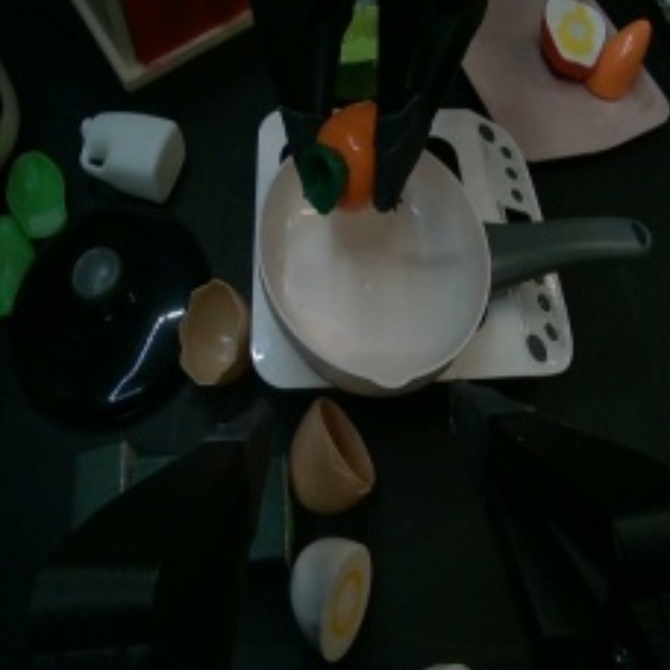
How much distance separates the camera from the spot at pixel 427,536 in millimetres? 239 millimetres
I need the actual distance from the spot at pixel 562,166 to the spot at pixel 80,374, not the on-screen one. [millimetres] 341 millimetres
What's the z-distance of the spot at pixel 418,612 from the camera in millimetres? 225 millimetres
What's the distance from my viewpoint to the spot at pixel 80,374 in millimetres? 256 millimetres
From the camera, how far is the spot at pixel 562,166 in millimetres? 340 millimetres
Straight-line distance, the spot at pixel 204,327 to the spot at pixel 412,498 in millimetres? 134 millimetres
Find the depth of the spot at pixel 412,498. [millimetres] 245 millimetres
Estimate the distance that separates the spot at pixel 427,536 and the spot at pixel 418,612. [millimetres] 28 millimetres
